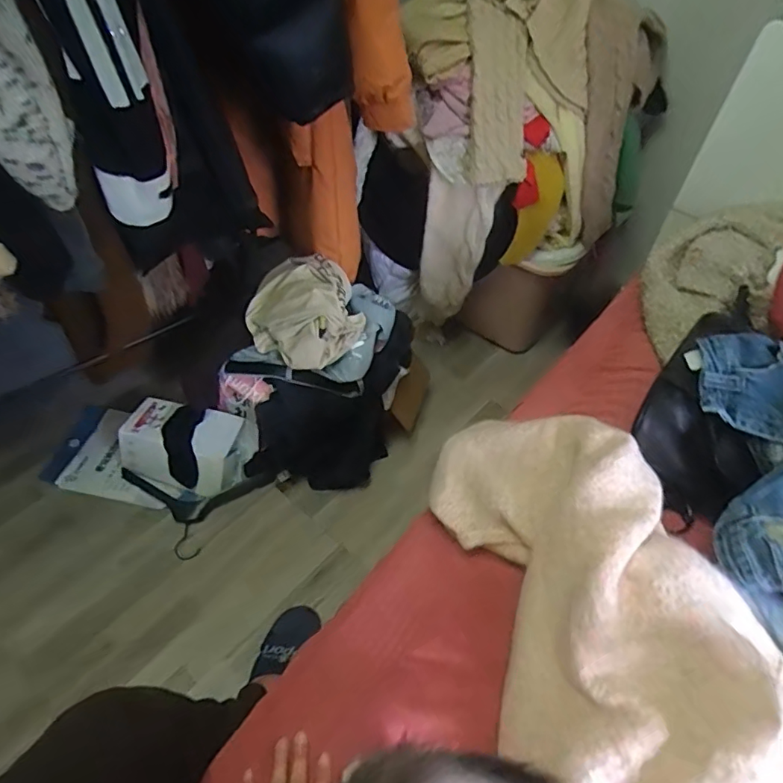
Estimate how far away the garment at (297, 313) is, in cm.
114.0
